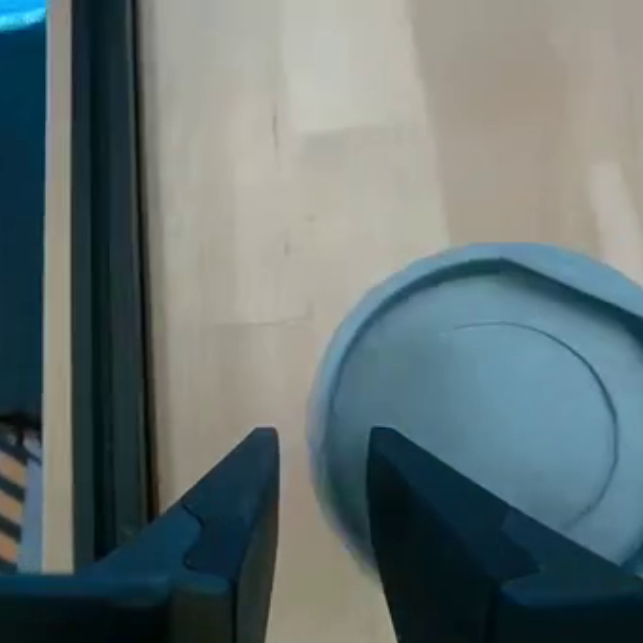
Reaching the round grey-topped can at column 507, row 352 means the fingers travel 0.04 m to the right, 0.01 m up and 0.02 m forward.
